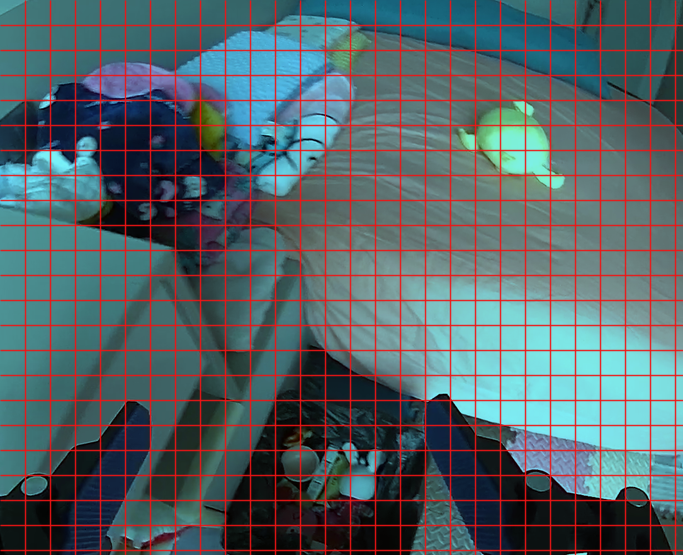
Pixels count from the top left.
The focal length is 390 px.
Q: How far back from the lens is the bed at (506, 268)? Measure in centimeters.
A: 65.9
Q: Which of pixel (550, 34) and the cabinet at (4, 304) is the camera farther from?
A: pixel (550, 34)
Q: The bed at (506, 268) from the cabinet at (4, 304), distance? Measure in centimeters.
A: 72.7
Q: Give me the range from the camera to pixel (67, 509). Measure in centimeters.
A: 5.5
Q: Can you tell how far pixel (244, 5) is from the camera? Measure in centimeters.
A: 104.2
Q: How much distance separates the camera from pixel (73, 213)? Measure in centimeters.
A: 40.9
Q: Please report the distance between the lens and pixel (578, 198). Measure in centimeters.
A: 79.9
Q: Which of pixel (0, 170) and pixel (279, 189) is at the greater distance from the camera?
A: pixel (279, 189)
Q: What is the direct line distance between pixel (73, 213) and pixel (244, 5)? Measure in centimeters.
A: 105.3
